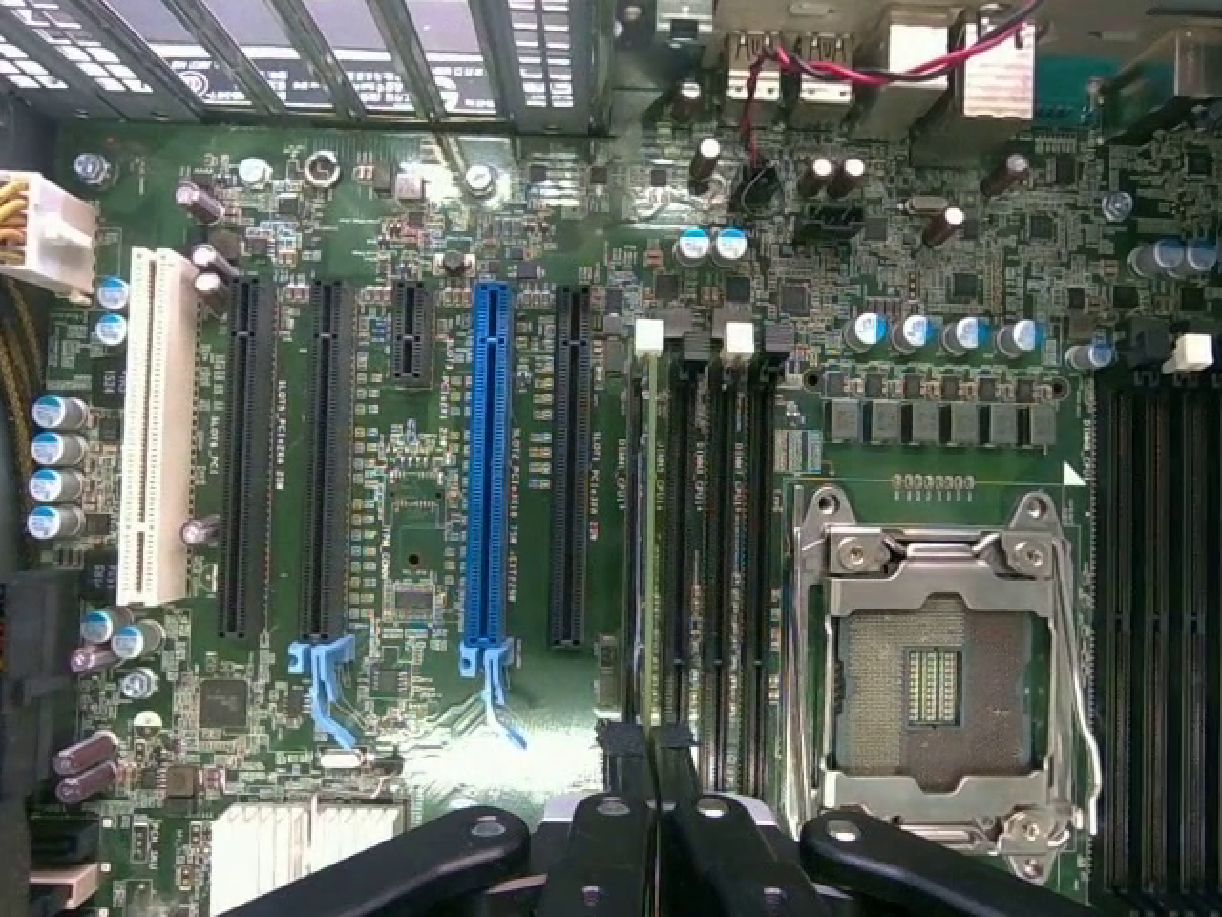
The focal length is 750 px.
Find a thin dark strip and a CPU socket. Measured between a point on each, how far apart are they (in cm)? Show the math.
Thin dark strip: pixel (650, 535), depth ≈ 19.1 cm
CPU socket: pixel (944, 679), depth ≈ 19.7 cm
Difference in the image plane ≈ 8.7 cm
Depth difference = 19.7 - 19.1 = 0.6 cm
Distance = sqrt(difference in the image plane^2 + depth difference^2) = sqrt(8.7^2 + 0.6^2) = 8.7 cm
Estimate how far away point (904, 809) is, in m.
0.193
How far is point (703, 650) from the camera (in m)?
0.196
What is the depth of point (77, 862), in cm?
18.8
